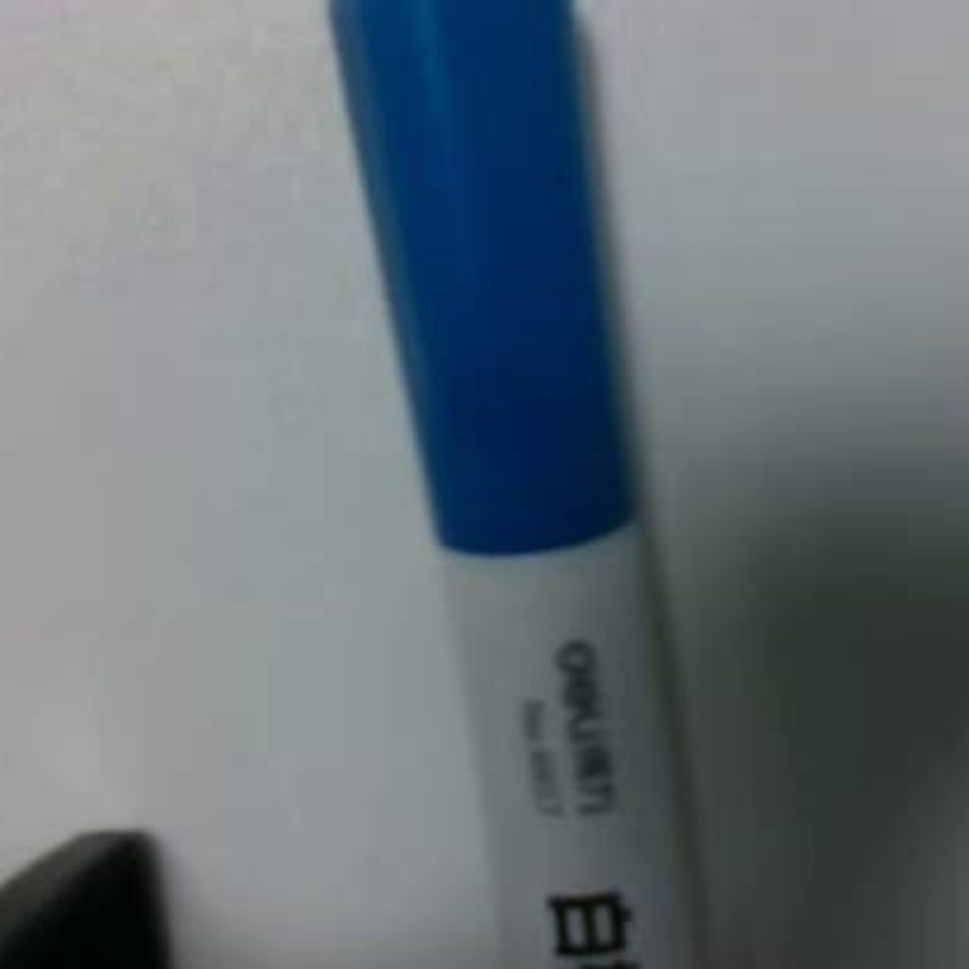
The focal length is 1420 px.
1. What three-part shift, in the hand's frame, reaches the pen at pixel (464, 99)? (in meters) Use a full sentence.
Seen from the gripper's frame, the fingertips reach the pen by moving 0.02 m to the left, 0.07 m up and 0.01 m back.
